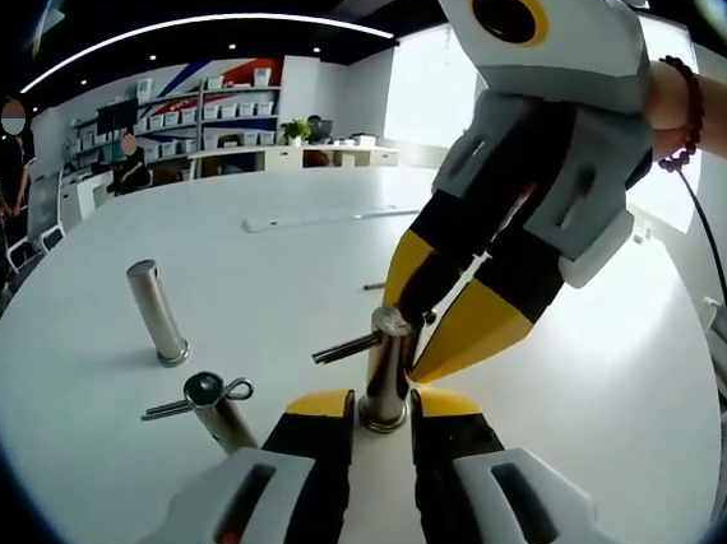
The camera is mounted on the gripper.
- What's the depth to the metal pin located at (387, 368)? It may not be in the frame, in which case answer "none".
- About 9.9 cm
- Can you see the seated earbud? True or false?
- False
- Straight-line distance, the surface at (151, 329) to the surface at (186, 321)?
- About 5.1 cm
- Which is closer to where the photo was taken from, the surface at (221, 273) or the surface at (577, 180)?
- The surface at (577, 180)
